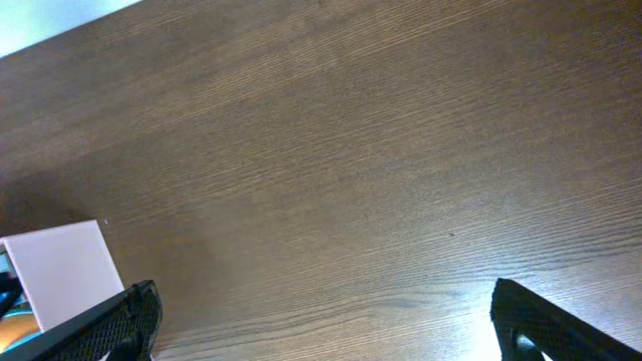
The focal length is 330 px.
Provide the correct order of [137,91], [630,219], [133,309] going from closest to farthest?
[133,309]
[630,219]
[137,91]

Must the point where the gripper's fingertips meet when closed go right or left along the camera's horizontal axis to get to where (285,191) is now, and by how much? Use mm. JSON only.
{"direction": "left", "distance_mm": 36}

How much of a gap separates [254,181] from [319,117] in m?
0.101

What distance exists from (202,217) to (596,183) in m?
0.418

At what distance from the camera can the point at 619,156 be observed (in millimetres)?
320

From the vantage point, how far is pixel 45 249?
0.318 m

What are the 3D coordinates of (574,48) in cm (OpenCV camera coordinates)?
(25.6, -13.1, 32.2)

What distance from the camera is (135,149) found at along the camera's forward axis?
1.260ft

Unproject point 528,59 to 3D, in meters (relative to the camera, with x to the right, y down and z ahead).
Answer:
(0.214, -0.122, 0.328)

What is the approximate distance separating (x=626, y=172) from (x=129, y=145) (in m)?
0.534

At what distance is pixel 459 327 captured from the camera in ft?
1.127

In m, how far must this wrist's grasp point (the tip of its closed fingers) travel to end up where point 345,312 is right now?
0.288

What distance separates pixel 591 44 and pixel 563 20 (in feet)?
0.119

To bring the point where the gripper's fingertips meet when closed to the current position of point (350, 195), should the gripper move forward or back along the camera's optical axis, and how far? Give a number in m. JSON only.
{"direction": "forward", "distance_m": 0.259}

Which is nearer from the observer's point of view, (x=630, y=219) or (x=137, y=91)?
(x=630, y=219)

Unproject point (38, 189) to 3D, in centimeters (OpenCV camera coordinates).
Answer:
(-34.8, 1.2, 40.2)

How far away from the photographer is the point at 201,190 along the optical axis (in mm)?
375

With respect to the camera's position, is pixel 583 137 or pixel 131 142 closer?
pixel 583 137

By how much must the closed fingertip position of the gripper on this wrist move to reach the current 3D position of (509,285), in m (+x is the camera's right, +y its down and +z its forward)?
(0.052, -0.006, -0.008)

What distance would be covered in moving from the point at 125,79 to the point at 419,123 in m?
0.343

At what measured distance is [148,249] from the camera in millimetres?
385

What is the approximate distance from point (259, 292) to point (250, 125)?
0.189 m

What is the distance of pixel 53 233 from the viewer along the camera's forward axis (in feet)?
1.090

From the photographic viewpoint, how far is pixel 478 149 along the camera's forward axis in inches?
13.23

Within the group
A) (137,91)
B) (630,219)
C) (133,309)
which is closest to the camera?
(133,309)

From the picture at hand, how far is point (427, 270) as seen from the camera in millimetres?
346

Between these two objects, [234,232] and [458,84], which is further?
[234,232]
